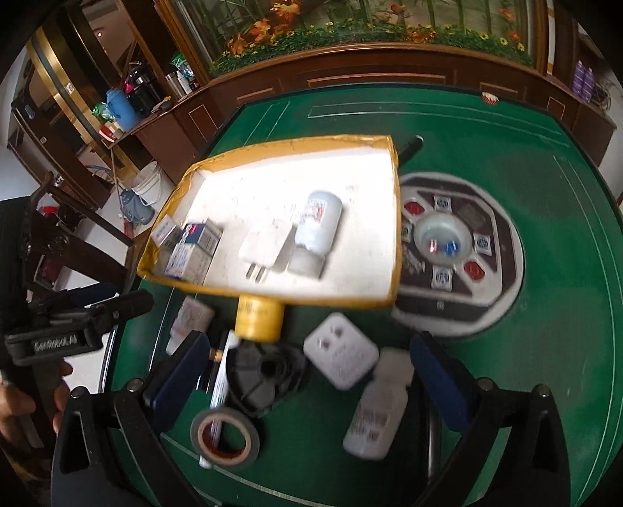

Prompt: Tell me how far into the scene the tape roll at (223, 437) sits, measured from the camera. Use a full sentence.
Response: The z-distance from the camera to the tape roll at (223, 437) is 17 cm.

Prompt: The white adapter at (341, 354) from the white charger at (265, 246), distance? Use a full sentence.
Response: The distance from the white adapter at (341, 354) to the white charger at (265, 246) is 12 cm.

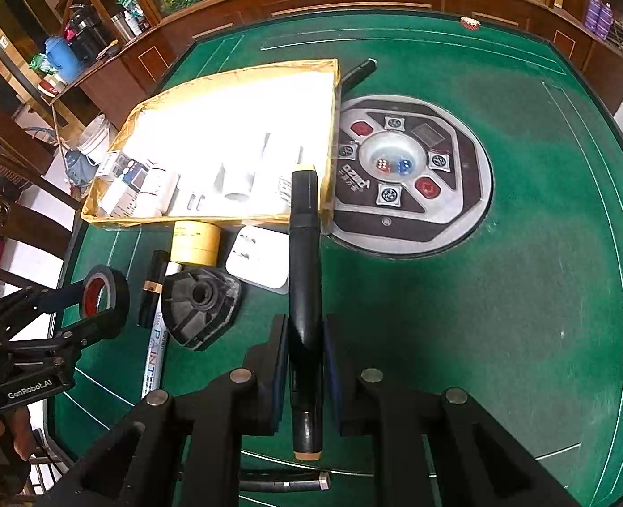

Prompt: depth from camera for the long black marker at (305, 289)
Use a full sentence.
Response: The photo places the long black marker at (305, 289) at a depth of 12 cm.

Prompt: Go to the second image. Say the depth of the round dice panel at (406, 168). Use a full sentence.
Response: The depth at the round dice panel at (406, 168) is 22 cm.

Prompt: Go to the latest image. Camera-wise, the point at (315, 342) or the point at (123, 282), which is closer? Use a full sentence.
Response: When the point at (315, 342) and the point at (123, 282) are compared by distance to the camera, the closer is the point at (315, 342).

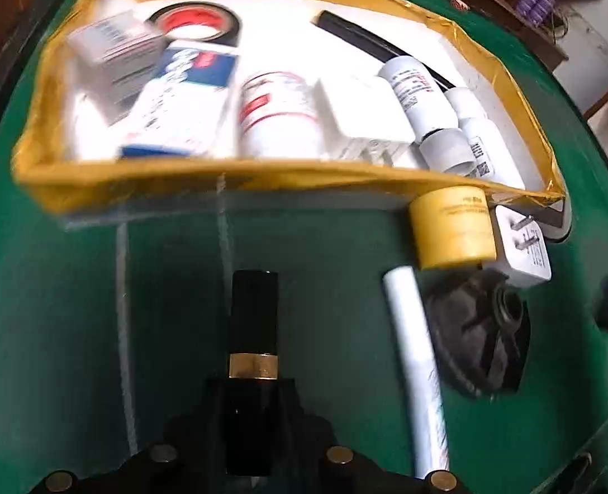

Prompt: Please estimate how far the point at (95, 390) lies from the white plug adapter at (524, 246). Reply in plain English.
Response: Straight-line distance, the point at (95, 390) to the white plug adapter at (524, 246): 22 cm.

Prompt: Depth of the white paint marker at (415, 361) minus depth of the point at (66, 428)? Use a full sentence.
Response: The white paint marker at (415, 361) is farther from the camera than the point at (66, 428) by 4 cm.

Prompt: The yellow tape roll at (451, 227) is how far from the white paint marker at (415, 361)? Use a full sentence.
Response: The distance from the white paint marker at (415, 361) to the yellow tape roll at (451, 227) is 6 cm.

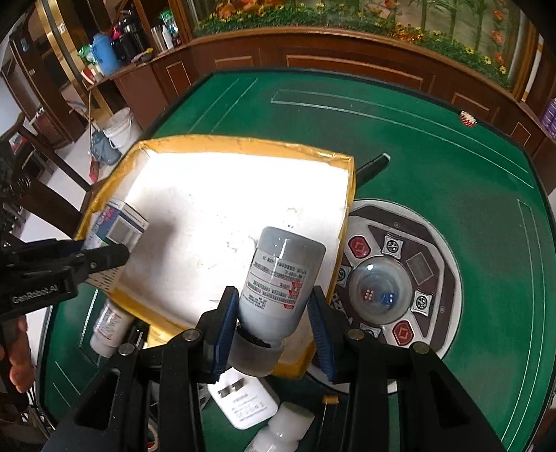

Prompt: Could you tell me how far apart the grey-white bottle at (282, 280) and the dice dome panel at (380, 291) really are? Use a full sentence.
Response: From the grey-white bottle at (282, 280) to the dice dome panel at (380, 291) it is 13 cm.

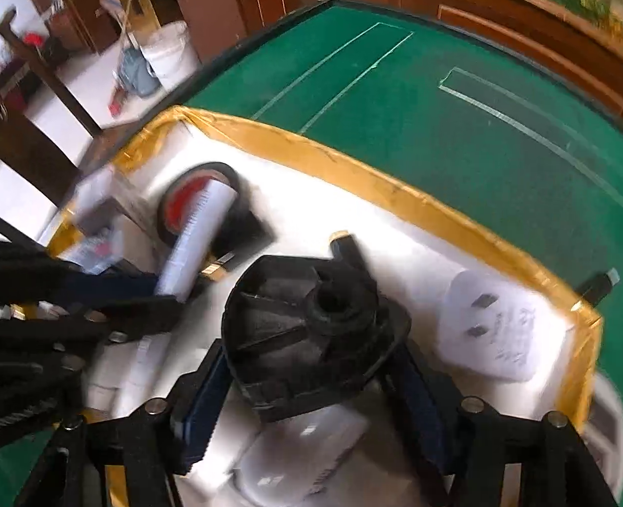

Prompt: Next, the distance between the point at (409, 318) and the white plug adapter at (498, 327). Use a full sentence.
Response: The segment joining the point at (409, 318) and the white plug adapter at (498, 327) has a length of 4 cm.

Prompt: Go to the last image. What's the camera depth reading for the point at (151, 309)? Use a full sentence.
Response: The distance from the camera to the point at (151, 309) is 12 cm.

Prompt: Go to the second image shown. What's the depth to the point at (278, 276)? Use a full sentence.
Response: The distance from the camera to the point at (278, 276) is 18 cm.

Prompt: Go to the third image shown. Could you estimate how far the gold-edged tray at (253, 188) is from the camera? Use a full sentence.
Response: The camera's distance to the gold-edged tray at (253, 188) comes out to 12 cm.

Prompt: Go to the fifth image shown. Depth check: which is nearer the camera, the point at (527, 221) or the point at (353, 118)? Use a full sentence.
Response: Checking the point at (527, 221) against the point at (353, 118), the one with less depth is the point at (527, 221).

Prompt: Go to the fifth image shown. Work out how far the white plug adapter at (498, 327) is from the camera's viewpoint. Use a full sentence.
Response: The white plug adapter at (498, 327) sits 10 cm from the camera.

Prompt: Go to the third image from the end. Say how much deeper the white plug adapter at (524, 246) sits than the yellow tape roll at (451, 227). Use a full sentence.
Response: Compared with the yellow tape roll at (451, 227), the white plug adapter at (524, 246) is farther from the lens by 3 cm.

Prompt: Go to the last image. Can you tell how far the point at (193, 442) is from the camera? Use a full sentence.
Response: Measured from the camera, the point at (193, 442) is 7 cm away.

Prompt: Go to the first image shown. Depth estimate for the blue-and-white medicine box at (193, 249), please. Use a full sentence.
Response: Looking through the camera, the blue-and-white medicine box at (193, 249) is about 23 cm away.

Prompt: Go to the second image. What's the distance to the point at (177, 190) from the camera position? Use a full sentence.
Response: In camera coordinates, the point at (177, 190) has a depth of 26 cm.

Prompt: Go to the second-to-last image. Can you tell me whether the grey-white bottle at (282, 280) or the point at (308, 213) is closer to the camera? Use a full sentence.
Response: Weighing the grey-white bottle at (282, 280) against the point at (308, 213) for camera distance, the nearer is the grey-white bottle at (282, 280).

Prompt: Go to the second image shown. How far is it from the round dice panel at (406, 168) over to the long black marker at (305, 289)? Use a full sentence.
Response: The estimated distance from the long black marker at (305, 289) to the round dice panel at (406, 168) is 16 cm.

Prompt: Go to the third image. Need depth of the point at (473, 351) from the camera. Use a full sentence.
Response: From where the picture was taken, the point at (473, 351) is about 14 cm away.

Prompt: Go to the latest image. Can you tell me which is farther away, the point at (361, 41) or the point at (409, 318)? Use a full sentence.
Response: In terms of distance to the camera, between the point at (361, 41) and the point at (409, 318) the larger belongs to the point at (361, 41).

